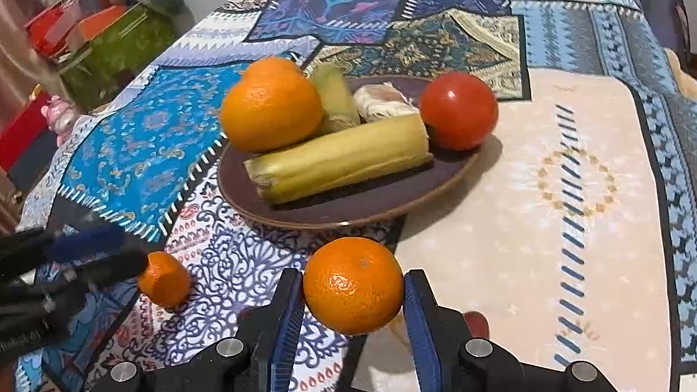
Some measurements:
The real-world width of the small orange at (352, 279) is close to 3.2 cm.
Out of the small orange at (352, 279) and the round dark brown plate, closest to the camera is the small orange.
